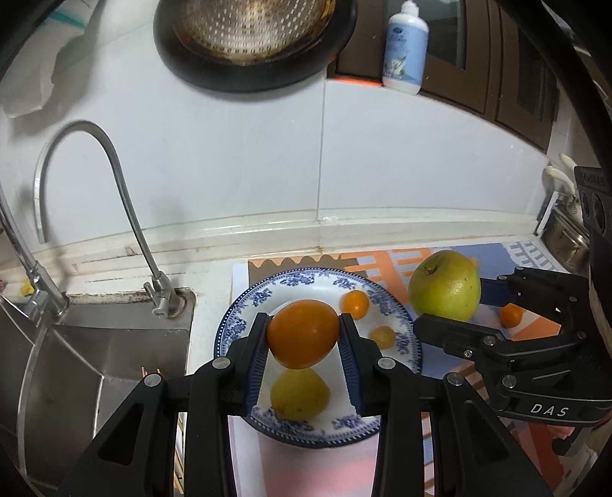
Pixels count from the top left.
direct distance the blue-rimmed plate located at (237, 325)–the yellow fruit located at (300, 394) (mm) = 116
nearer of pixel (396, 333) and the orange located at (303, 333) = orange located at (303, 333)
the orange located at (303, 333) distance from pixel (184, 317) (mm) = 241
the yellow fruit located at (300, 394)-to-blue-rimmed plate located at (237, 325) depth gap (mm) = 87
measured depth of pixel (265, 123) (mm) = 247
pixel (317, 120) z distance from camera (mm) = 255
